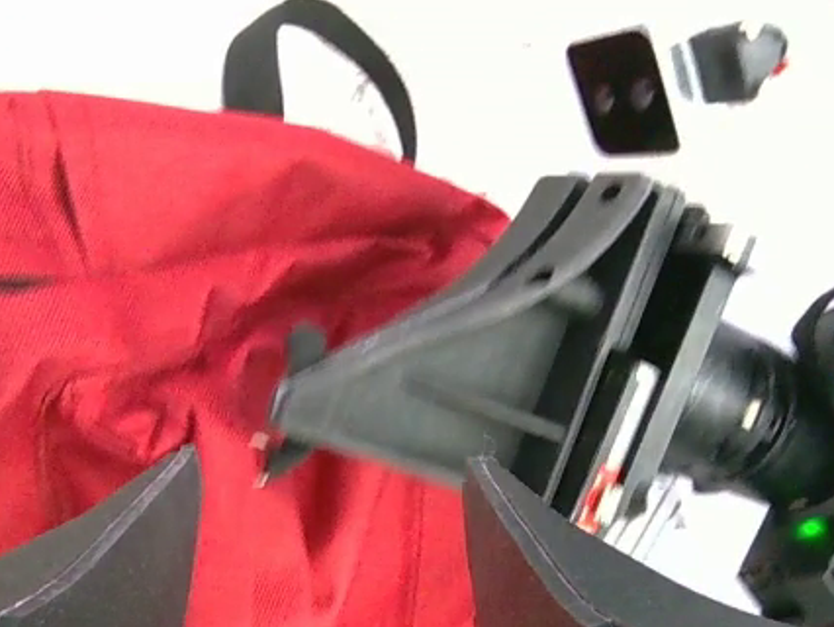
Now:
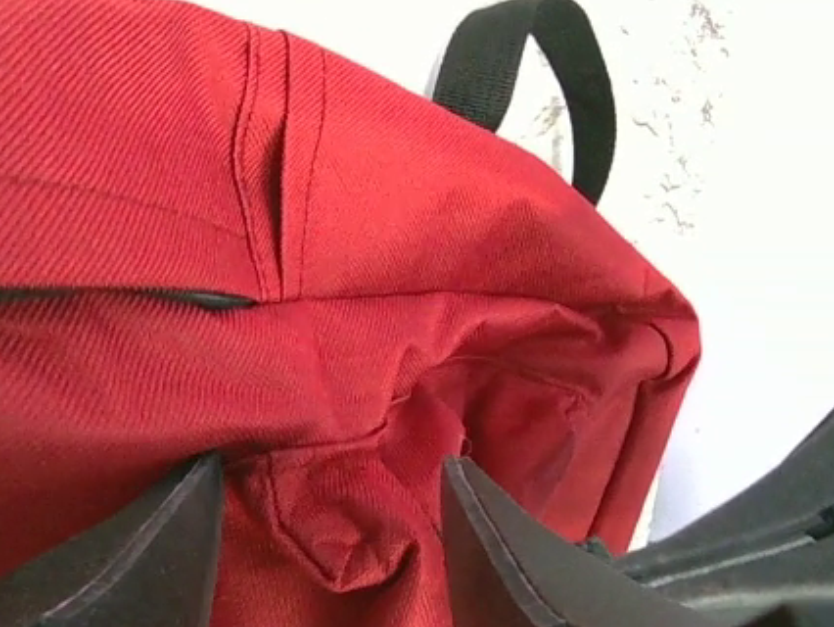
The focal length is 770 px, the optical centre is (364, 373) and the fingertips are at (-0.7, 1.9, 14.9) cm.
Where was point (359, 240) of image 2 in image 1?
[155, 221]
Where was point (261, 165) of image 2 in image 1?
[49, 184]
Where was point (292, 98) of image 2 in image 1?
[63, 134]
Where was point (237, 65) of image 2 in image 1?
[8, 121]
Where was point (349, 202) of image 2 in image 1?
[138, 196]
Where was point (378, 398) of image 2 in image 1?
[187, 330]
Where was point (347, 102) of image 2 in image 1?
[115, 126]
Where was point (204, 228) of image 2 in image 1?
[7, 234]
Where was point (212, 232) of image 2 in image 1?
[15, 236]
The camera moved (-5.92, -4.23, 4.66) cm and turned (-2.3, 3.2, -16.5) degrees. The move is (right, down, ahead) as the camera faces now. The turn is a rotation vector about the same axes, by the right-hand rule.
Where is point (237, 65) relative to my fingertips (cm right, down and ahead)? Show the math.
In image 1: (8, 121)
Lens distortion: small
Corrected for the turn = (8, 121) rotated by (2.3, -3.2, 16.5) degrees = (44, -22)
Parallax in x = 44 - 237 = -193 px
Pixels from centre = 44 - 364 = -320 px
Depth = (focal length * move right - pixels from centre * move ahead) / parallax = (770 * (-5.92) - (-320) * 4.66) / (-193) = (-4558.4 - (-1491.2)) / (-193) = -3067.2 / (-193) = 15.9 cm
Right of the camera = (x - centre x) * depth / focal length = (237 - 364) * 15.9 / 770 = -2.6 cm
Down from the camera = (y - centre y) * depth / focal length = (65 - 373) * 15.9 / 770 = -6.4 cm
Offset = (right, down, depth) - fingertips = (-2.6, -6.4, 15.9) - (-0.7, 1.9, 14.9) = (-1.9, -8.3, 1.0) cm
Between the fingers? no
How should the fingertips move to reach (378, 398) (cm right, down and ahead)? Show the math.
In image 1: (187, 330)
Lens distortion: small
Corrected for the turn = (187, 330) rotated by (2.3, -3.2, 16.5) degrees = (165, 243)
Parallax in x = 165 - 378 = -213 px
Pixels from centre = 165 - 364 = -199 px
Depth = (focal length * move right - pixels from centre * move ahead) / parallax = (770 * (-5.92) - (-199) * 4.66) / (-213) = (-4558.4 - (-927.34)) / (-213) = -3631.06 / (-213) = 17.0 cm
Right of the camera = (x - centre x) * depth / focal length = (378 - 364) * 17.0 / 770 = 0.3 cm
Down from the camera = (y - centre y) * depth / focal length = (398 - 373) * 17.0 / 770 = 0.6 cm
Offset = (right, down, depth) - fingertips = (0.3, 0.6, 17.0) - (-0.7, 1.9, 14.9) = (1.0, -1.3, 2.1) cm
Between the fingers? no
